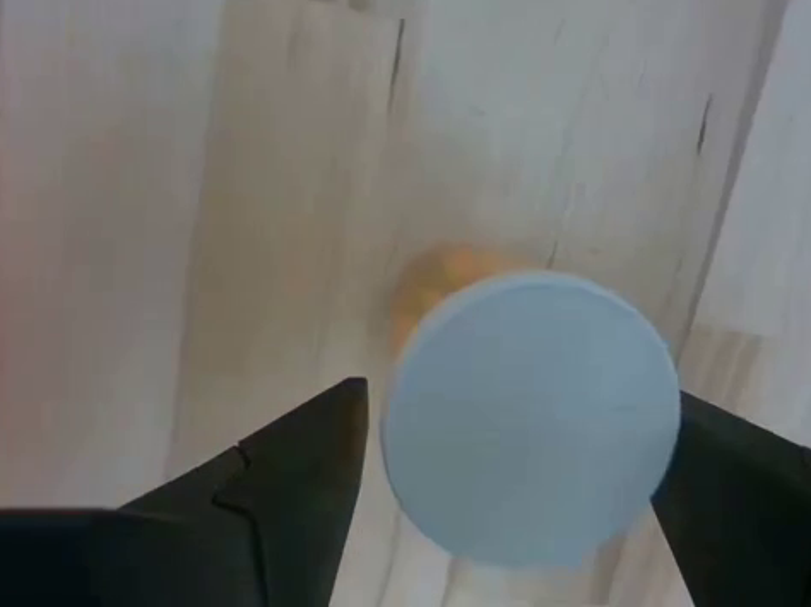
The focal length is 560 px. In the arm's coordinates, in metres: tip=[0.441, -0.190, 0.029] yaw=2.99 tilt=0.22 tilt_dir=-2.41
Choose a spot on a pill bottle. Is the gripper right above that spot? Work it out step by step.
Pill bottle: pixel (531, 416)
Where the gripper would land: (500, 397)
Gap right in the picture: about -0.002 m
Gap up in the picture: about 0.008 m, after correcting for the viewing angle (in raw pixels, the point is below the landing spot)
Picture right, in the arm's axes = (cos(yaw), sin(yaw)) = (cos(2.99), sin(2.99)) = (-0.989, 0.151)
Picture up, in the arm's axes = (-sin(yaw), cos(yaw)) = (-0.151, -0.989)
Move = gap right * picture right + gap up * picture up = -0.002 * (-0.989, 0.151) + 0.008 * (-0.151, -0.989) = (0.001, -0.008) m
Goal = tip + move = (0.441, -0.190) + (0.001, -0.008) = (0.442, -0.198) m
Distance to move = sqrt(0.001^2 + (-0.008)^2) = 0.008 m
Lined up (within 0.02 m)? 0.008 < 0.02, so yes
